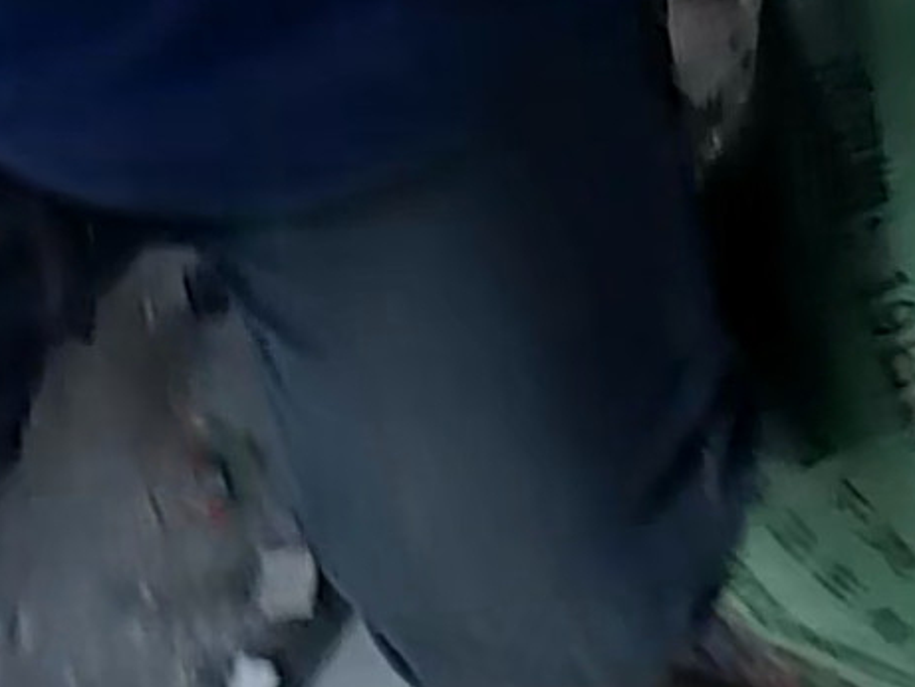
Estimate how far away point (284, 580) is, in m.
0.835
